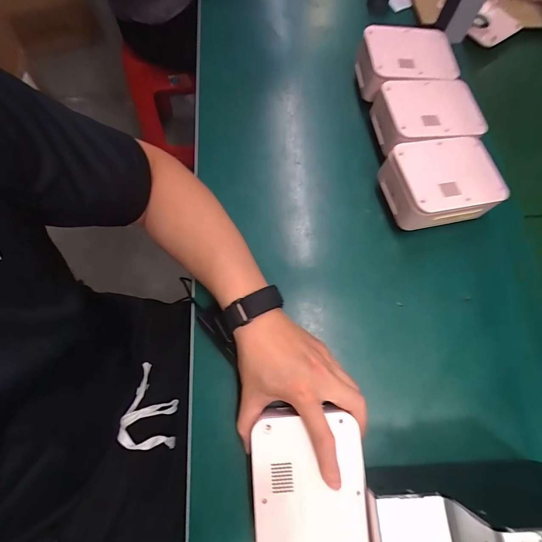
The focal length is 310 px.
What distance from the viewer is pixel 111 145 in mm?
297

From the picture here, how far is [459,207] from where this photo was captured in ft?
1.18

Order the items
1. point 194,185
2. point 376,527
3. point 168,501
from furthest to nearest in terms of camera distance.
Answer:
point 168,501
point 194,185
point 376,527

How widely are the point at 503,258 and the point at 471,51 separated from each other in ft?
1.18

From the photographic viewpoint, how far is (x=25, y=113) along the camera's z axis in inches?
8.88

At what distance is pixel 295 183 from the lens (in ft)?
1.42

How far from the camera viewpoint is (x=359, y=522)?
26.7 centimetres

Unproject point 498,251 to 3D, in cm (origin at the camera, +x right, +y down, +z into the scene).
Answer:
(30.5, -2.7, 41.5)

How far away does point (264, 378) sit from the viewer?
0.28 meters

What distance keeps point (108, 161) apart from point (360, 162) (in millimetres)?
314

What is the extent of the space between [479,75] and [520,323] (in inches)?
16.92

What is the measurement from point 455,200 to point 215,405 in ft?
1.21

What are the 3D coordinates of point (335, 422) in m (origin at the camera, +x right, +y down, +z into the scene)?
(0.060, 0.141, 0.286)

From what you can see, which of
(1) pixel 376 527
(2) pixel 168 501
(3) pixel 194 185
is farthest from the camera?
(2) pixel 168 501

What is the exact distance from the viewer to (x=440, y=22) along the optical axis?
481 millimetres

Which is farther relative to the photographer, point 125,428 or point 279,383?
point 125,428

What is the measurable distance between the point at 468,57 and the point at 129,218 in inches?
23.47

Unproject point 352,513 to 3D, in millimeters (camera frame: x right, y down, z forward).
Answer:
(71, 211, 268)

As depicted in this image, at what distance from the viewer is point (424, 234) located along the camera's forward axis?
1.342 feet

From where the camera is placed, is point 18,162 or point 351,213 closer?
point 18,162

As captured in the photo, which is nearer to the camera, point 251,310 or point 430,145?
point 251,310

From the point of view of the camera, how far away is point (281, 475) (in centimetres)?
27.5

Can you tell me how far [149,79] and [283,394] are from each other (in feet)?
3.21
